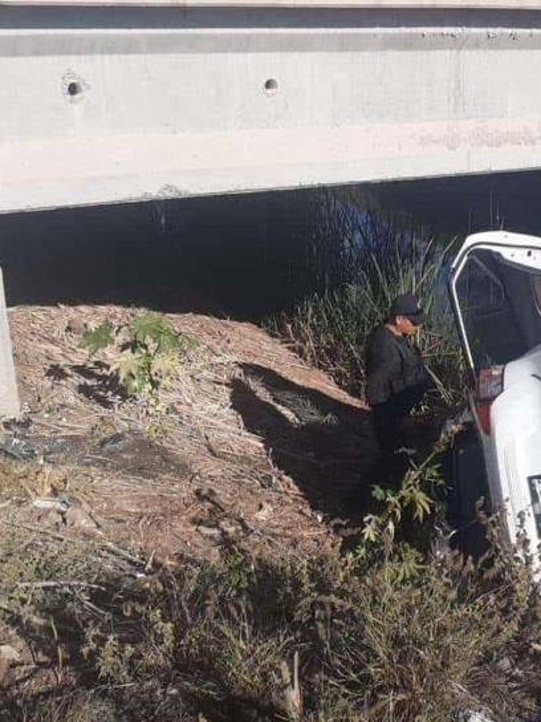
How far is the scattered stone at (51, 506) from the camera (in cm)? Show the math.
Endpoints: (32, 501), (71, 507)
Actual span ≈ 19.8 cm
Span in pixels = √((71 − 32)² + (507 − 501)²) = 39 px
Focal length ≈ 1140 px
Depth = focal length × actual span / span in pixels = 1140 × 19.8 / 39 = 578.8 cm
